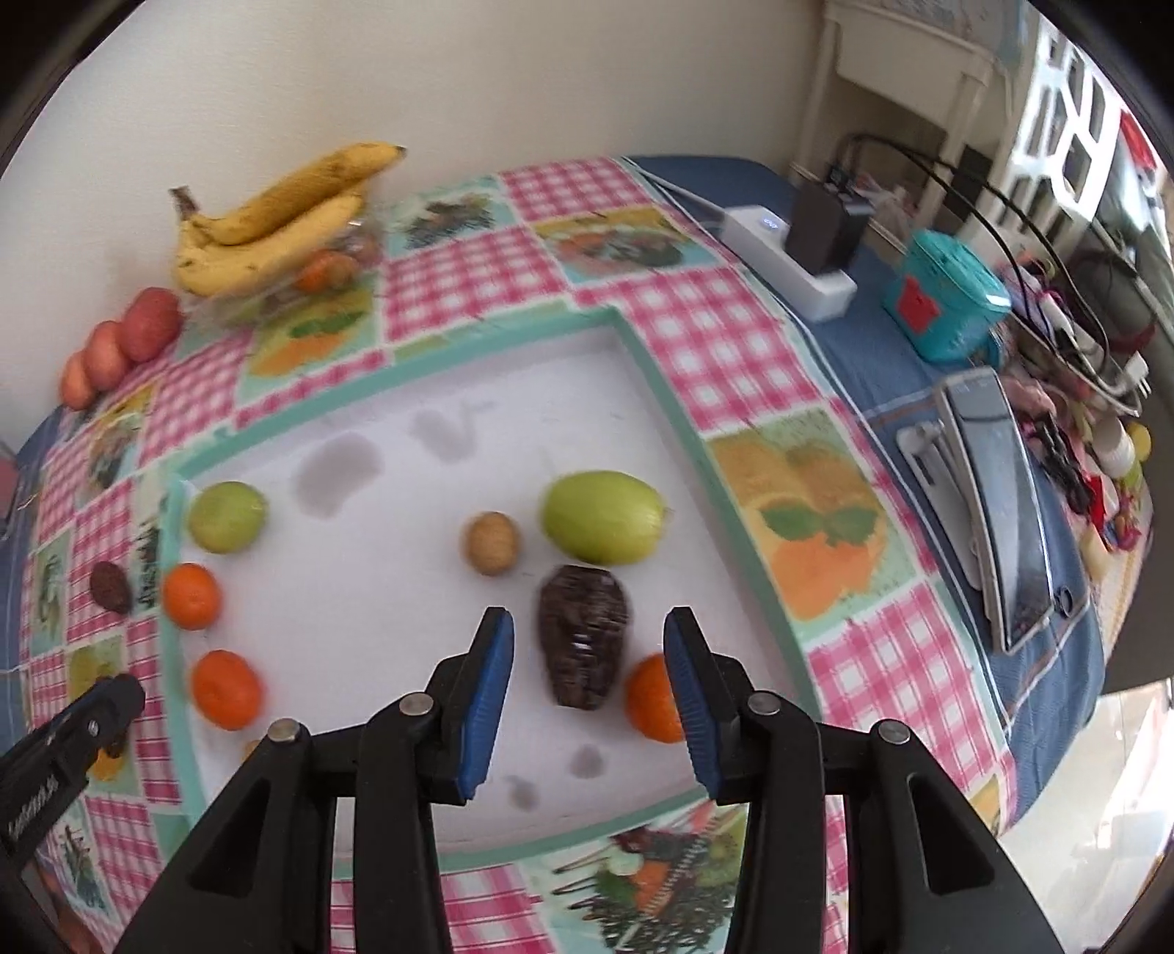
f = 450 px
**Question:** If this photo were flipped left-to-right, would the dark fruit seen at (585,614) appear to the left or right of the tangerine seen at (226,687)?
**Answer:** left

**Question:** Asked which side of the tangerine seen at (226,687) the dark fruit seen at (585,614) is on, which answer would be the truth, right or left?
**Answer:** right

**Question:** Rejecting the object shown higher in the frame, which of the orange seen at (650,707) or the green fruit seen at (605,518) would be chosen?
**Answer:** the orange

